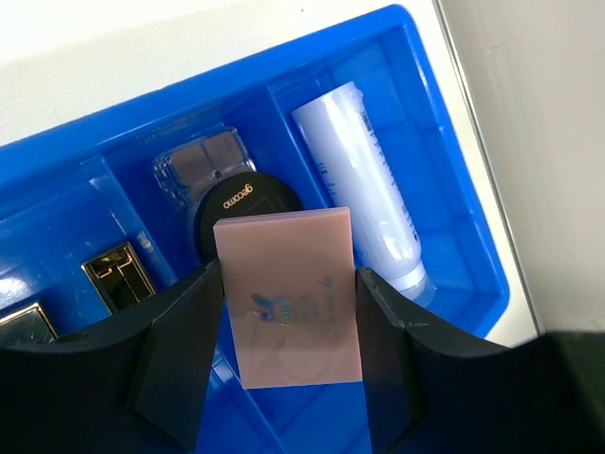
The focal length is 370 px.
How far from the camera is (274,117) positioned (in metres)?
0.182

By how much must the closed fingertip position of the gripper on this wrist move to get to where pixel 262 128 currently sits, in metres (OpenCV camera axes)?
(-0.015, -0.070, 0.044)

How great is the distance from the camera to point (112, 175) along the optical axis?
141 mm

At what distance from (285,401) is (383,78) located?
20.9 cm

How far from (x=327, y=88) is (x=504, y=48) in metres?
0.245

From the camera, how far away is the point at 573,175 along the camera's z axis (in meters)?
0.388

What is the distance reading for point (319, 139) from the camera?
227 millimetres

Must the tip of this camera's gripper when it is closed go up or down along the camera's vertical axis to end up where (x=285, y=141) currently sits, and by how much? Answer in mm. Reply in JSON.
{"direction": "up", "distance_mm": 61}

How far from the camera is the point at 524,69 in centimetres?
37.4

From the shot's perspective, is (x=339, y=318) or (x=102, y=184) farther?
(x=102, y=184)

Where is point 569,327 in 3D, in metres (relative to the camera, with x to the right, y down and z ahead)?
(0.347, 0.126, 0.477)

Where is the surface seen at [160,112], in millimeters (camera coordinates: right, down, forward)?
(-49, -40, 126)

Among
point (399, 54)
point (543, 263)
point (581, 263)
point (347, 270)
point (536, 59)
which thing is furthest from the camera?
point (543, 263)

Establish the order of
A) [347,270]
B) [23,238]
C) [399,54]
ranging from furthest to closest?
[399,54] → [23,238] → [347,270]

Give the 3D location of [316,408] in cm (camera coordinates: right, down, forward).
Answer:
(0.8, 10.6, 22.0)

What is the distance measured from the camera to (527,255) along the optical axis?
470 millimetres

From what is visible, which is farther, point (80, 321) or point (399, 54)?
point (399, 54)

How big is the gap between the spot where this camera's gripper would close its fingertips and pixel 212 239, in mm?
46

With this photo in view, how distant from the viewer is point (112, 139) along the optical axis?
0.119m

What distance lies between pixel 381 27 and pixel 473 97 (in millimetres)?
237

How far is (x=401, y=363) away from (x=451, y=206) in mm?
182

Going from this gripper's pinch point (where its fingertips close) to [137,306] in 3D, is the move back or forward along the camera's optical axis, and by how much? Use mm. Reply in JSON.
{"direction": "back", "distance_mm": 53}

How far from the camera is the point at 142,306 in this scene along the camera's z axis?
0.096m

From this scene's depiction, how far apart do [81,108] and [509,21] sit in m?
0.392

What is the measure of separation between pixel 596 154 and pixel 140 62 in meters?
0.414

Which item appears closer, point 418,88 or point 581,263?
point 418,88

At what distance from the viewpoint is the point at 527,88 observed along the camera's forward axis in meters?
0.381
